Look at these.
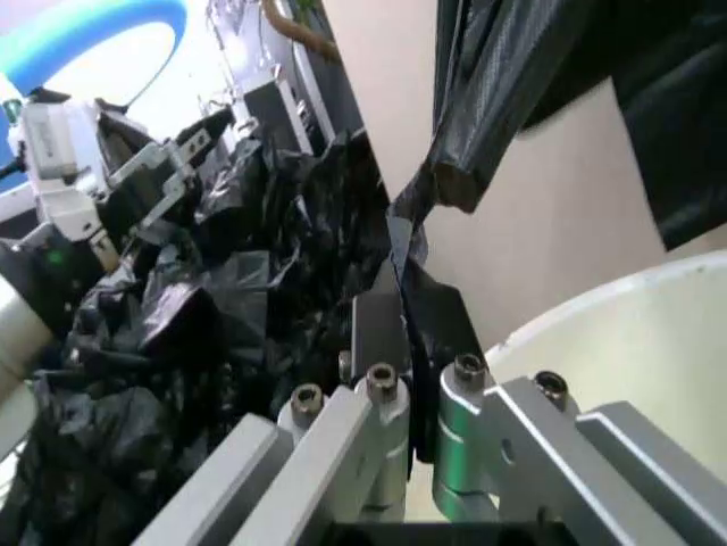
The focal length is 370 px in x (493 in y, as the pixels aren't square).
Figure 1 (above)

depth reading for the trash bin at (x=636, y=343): 249 mm
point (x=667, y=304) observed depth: 242 mm
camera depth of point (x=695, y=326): 236 mm
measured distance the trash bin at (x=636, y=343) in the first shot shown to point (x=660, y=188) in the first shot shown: 159 mm
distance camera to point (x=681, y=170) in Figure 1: 325 mm
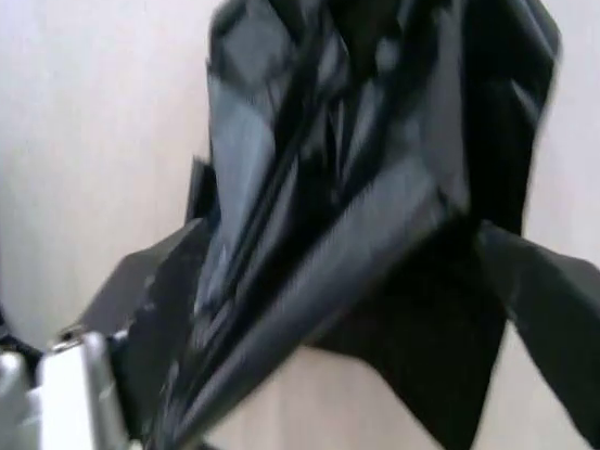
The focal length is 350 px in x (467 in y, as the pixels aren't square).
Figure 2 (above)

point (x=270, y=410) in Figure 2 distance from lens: 433 mm
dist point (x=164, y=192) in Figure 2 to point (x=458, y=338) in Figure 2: 356 mm
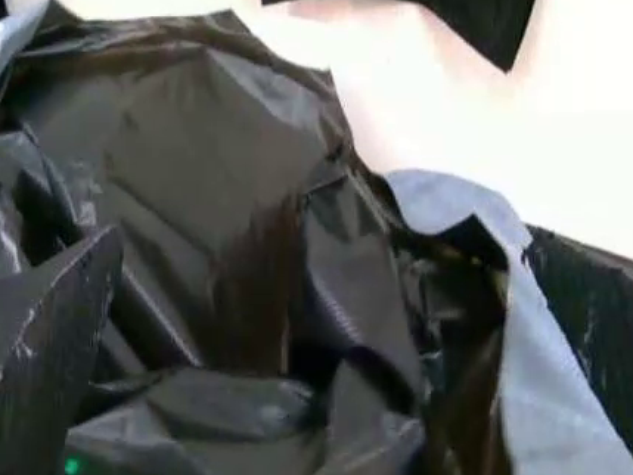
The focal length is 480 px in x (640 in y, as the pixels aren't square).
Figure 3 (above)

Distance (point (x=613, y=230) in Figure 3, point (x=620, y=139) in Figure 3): 93 mm
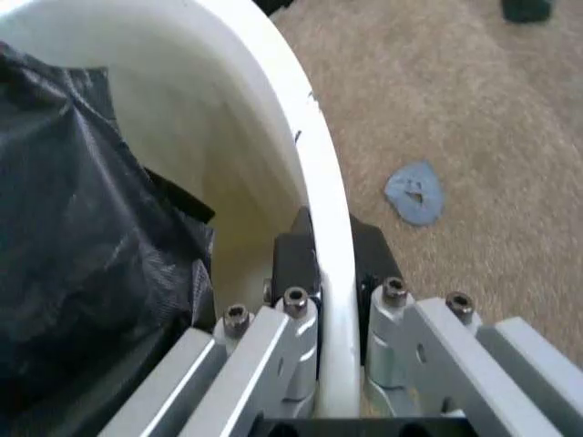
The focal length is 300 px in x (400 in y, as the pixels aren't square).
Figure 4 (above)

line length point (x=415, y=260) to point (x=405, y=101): 168 mm
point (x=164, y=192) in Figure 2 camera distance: 441 mm
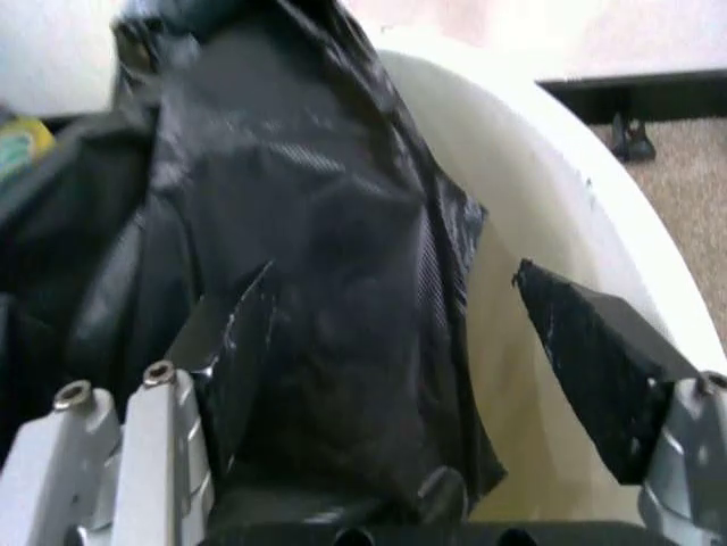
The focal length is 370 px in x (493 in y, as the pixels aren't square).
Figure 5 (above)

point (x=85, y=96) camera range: 554 mm
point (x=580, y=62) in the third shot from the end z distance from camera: 497 mm
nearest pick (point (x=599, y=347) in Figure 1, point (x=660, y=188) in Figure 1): point (x=599, y=347) in Figure 1
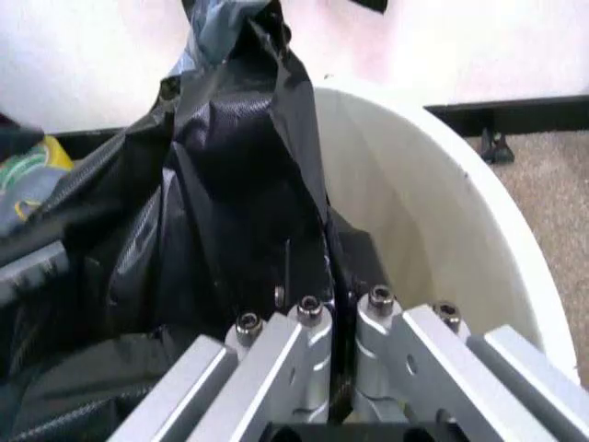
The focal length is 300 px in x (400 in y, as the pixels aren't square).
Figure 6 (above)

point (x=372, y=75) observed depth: 489 mm
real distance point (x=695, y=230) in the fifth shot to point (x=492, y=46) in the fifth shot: 285 mm
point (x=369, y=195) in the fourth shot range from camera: 379 mm
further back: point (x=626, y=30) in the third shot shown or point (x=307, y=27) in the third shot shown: point (x=307, y=27) in the third shot shown
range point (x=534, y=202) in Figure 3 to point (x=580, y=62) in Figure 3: 131 mm
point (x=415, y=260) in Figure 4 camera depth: 342 mm
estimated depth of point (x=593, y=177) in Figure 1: 436 mm
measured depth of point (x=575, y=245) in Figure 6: 420 mm
